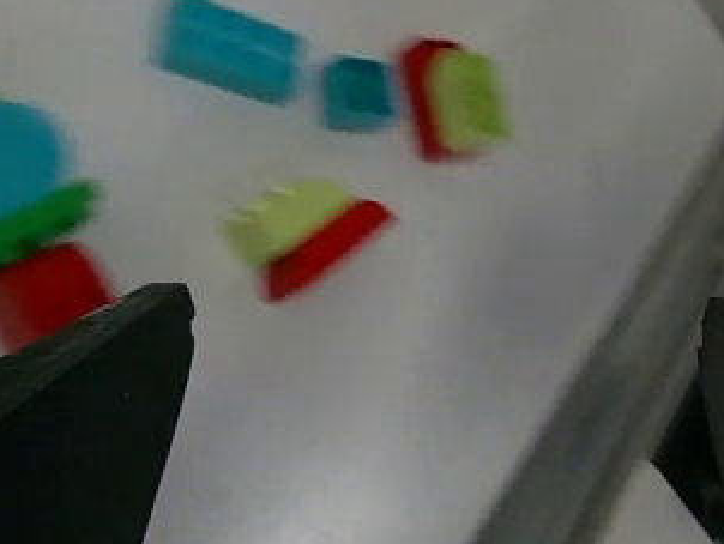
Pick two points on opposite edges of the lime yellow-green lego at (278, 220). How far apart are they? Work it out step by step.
Actual span ≈ 5.3 cm
Endpoints: (232, 250), (336, 185)
Span in pixels = √((336 − 232)² + (250 − 185)²) = 123 px
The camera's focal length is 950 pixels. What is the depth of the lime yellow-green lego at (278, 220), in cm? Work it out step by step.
Depth = focal length × actual span ÷ span in pixels = 950 × 5.3 ÷ 123 = 40.9 cm
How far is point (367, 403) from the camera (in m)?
0.437
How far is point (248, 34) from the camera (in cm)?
42.7
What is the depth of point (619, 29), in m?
0.667
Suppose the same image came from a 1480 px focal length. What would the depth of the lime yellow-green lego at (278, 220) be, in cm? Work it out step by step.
Depth = focal length × actual span ÷ span in pixels = 1480 × 5.3 ÷ 123 = 63.8 cm
